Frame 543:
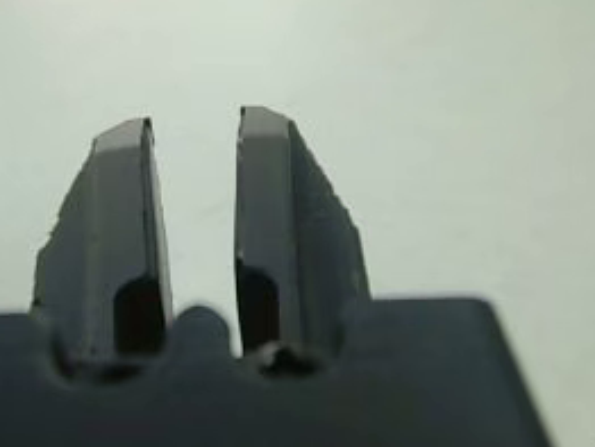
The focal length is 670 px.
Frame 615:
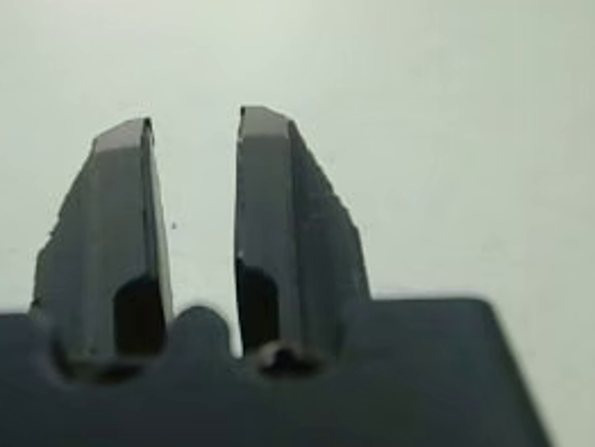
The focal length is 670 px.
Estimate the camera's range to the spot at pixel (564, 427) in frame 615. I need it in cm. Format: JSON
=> {"result_cm": 22.9}
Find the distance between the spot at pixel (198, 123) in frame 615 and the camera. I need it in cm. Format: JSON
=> {"result_cm": 34.7}
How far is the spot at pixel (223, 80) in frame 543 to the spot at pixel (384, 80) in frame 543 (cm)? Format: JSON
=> {"result_cm": 9.1}
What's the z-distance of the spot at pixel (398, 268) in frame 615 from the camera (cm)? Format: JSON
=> {"result_cm": 27.7}
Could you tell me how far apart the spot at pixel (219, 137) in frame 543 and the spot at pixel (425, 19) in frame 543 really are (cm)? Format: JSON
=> {"result_cm": 19.2}
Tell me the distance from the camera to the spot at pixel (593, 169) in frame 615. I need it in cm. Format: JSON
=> {"result_cm": 33.9}
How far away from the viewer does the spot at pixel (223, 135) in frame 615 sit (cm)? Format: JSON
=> {"result_cm": 34.1}
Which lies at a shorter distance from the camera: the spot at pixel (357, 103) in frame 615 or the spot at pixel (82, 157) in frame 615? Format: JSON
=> {"result": "spot at pixel (82, 157) in frame 615"}
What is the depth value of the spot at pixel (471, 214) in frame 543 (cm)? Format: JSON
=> {"result_cm": 29.7}
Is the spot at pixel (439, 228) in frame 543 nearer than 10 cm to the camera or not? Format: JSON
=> {"result": false}
